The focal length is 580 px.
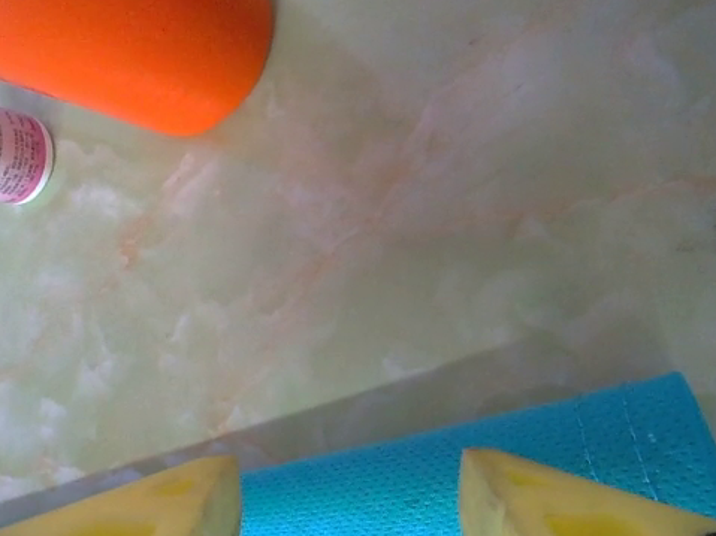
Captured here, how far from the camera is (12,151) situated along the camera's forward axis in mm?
166

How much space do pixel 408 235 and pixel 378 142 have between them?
2.3cm

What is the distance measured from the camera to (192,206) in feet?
0.512

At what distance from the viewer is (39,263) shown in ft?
0.591

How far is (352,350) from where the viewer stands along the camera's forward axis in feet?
0.444

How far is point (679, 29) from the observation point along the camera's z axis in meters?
0.110

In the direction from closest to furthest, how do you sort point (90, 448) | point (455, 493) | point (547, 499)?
1. point (547, 499)
2. point (455, 493)
3. point (90, 448)

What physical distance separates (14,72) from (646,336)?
5.15 inches

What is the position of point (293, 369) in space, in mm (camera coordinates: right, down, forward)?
(-16, 25, 141)

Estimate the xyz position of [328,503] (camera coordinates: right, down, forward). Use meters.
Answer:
(-0.006, 0.048, 0.119)

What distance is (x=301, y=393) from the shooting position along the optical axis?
0.460 ft

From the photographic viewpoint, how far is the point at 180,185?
0.518 feet

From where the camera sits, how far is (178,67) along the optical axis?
0.126m

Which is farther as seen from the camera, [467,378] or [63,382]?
[63,382]

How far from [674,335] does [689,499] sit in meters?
0.030

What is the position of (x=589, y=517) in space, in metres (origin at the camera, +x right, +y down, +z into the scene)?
(0.028, 0.030, 0.072)

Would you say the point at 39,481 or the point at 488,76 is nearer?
the point at 488,76

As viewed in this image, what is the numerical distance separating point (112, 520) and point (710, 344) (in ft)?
0.334

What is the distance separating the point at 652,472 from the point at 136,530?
7.7 cm

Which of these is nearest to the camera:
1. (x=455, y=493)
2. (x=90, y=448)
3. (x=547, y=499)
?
(x=547, y=499)

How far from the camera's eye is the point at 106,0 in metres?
0.103

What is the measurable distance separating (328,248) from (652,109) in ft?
0.242

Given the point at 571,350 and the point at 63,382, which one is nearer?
the point at 571,350
